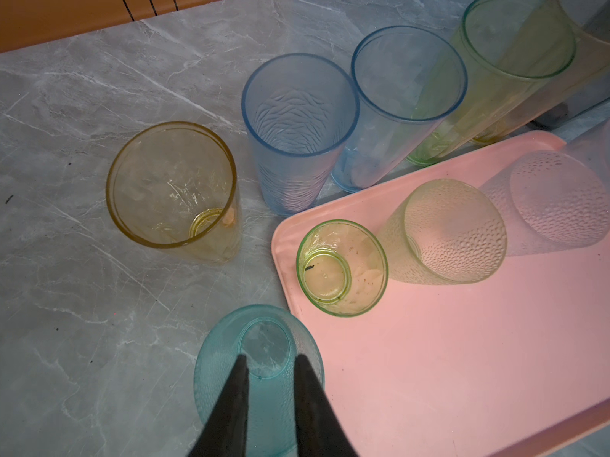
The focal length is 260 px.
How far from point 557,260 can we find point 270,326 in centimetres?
34.0

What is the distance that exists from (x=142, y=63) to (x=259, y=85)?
278 millimetres

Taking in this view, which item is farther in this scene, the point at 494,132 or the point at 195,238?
the point at 494,132

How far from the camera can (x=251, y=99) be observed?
183 millimetres

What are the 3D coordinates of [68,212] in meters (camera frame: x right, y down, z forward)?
(-0.282, -0.018, 0.270)

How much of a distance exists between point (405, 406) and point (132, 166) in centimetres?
31.0

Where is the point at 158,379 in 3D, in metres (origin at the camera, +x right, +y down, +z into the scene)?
(-0.147, 0.142, 0.241)

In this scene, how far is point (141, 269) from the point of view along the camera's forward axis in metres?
0.27

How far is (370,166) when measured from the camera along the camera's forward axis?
0.821ft

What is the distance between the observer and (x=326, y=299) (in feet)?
0.90

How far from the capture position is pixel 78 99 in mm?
311

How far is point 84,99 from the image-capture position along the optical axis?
311mm

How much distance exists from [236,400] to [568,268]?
15.50 inches

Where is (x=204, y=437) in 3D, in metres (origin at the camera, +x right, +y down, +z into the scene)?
(-0.024, 0.047, 0.059)

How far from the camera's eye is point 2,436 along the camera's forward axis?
0.21 m

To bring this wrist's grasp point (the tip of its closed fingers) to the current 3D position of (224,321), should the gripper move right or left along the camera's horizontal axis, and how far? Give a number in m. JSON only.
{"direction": "left", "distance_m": 0.040}

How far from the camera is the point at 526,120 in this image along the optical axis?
30.6 centimetres

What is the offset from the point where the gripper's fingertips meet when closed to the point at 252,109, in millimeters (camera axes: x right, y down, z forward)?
(-28, -132, 91)

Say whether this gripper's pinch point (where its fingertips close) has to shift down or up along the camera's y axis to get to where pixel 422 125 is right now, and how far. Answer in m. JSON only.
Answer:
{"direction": "up", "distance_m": 0.115}

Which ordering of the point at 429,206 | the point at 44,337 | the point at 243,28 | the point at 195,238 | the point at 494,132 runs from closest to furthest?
the point at 195,238
the point at 429,206
the point at 44,337
the point at 494,132
the point at 243,28

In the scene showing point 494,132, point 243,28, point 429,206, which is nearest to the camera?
point 429,206

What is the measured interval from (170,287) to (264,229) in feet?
0.39

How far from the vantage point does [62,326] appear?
0.788ft

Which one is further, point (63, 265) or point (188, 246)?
point (63, 265)

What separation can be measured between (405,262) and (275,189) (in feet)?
0.40

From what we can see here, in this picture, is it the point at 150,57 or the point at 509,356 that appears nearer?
the point at 509,356

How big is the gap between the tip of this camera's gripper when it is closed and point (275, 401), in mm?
74
